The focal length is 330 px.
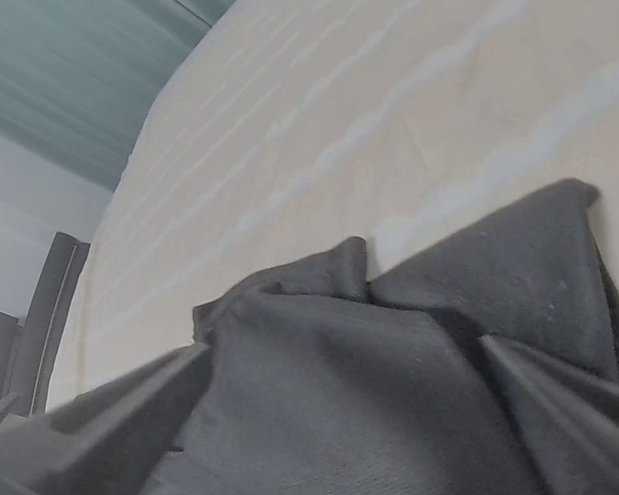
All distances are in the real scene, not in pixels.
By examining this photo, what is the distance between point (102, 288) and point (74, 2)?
144.0 centimetres

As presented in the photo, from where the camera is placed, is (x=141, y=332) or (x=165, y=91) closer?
(x=141, y=332)

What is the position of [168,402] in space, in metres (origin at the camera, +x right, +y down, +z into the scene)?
(-0.036, 0.041, 0.080)

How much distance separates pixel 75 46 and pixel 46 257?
4.498 feet

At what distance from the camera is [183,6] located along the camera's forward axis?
1.145 meters

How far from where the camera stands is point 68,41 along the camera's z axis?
4.059ft

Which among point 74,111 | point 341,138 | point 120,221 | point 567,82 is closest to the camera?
point 567,82

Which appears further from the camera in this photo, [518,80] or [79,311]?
[79,311]

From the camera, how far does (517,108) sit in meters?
0.112

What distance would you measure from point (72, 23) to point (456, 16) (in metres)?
1.828

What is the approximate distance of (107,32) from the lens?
122.4 centimetres

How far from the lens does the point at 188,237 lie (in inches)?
12.71

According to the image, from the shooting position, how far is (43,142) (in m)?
1.815

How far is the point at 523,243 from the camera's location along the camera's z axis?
90 mm

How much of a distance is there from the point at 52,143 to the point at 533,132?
2.575m

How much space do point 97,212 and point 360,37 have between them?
257.5 cm

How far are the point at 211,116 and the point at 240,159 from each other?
18.6cm

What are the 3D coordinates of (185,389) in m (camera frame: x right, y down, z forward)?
(-0.034, 0.040, 0.088)

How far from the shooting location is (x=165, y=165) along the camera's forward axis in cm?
53.4

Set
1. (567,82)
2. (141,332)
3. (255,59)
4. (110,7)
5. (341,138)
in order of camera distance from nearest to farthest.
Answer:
(567,82)
(341,138)
(141,332)
(255,59)
(110,7)

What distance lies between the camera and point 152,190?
532mm

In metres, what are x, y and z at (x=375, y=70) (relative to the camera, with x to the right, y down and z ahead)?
(0.042, -0.114, 0.191)

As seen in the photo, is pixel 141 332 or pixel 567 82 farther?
pixel 141 332
